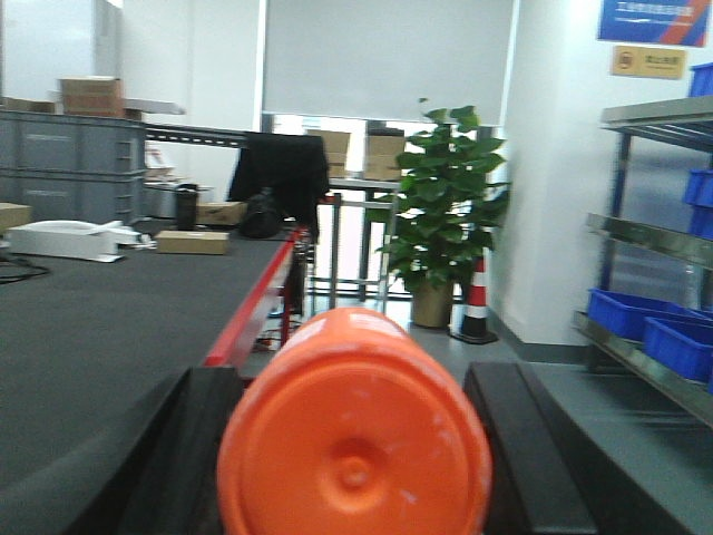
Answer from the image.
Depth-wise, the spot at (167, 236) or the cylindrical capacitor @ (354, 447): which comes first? cylindrical capacitor @ (354, 447)
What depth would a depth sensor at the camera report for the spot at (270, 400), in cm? 9.0
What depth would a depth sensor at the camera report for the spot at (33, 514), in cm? 6.8
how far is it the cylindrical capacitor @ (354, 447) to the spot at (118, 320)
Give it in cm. 108.2
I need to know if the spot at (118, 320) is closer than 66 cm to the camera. no
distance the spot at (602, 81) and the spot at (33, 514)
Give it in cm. 410.4
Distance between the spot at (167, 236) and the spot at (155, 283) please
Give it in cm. 31.1
